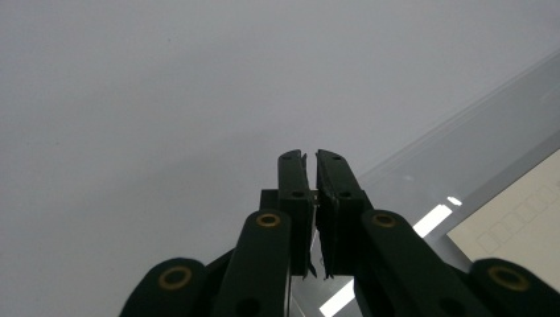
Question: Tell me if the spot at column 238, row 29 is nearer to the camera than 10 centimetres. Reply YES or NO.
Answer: NO

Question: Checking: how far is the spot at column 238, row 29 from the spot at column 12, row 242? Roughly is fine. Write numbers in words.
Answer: Seventeen centimetres

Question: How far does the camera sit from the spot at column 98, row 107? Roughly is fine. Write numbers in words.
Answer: Sixteen centimetres

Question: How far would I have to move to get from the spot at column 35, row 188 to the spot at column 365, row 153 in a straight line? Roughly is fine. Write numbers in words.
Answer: Eighteen centimetres

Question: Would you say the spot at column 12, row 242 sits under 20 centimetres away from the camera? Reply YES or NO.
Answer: YES

